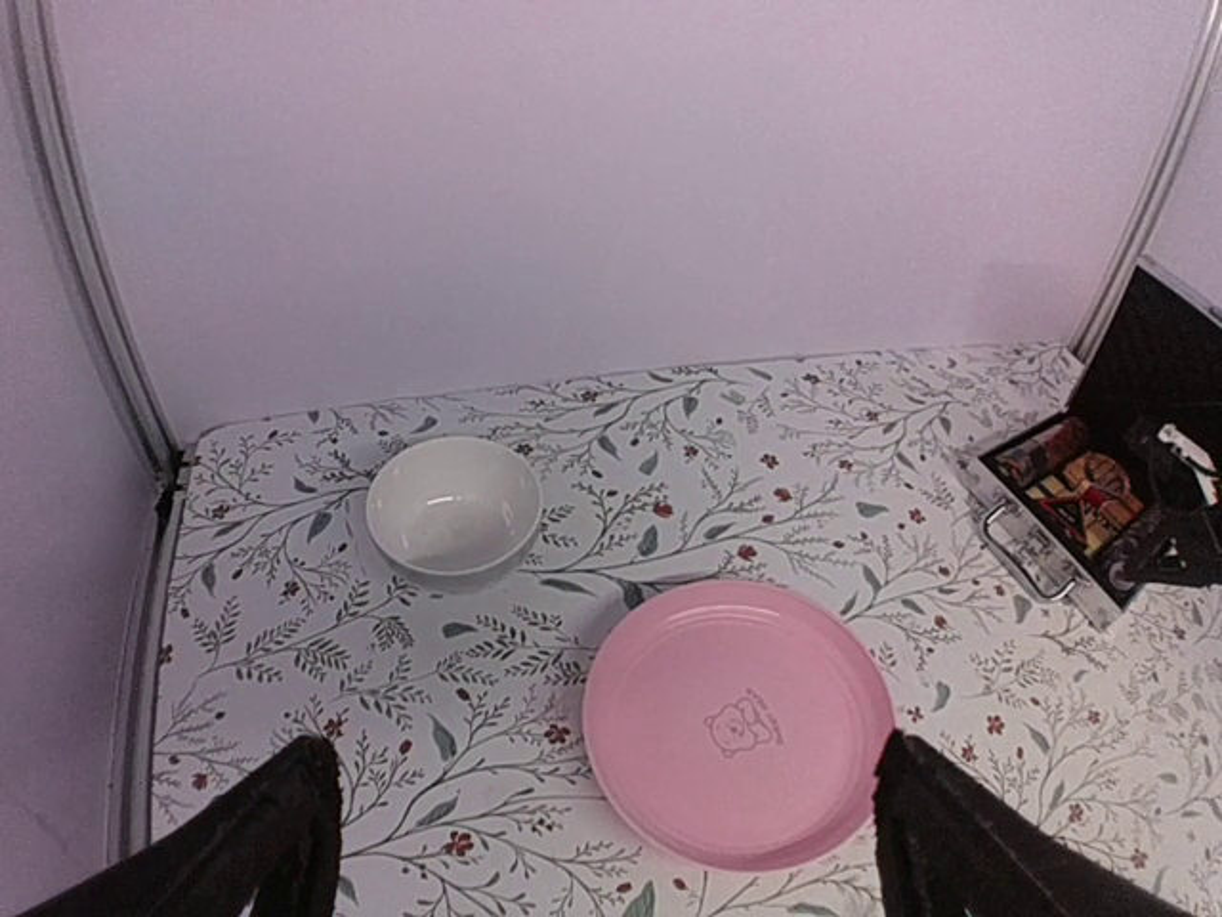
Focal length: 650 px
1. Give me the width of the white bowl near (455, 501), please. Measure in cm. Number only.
11.5
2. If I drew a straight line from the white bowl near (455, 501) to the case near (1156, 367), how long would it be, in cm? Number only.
66.7
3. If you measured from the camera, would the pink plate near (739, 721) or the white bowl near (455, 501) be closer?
pink plate
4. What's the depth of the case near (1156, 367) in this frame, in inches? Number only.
19.0
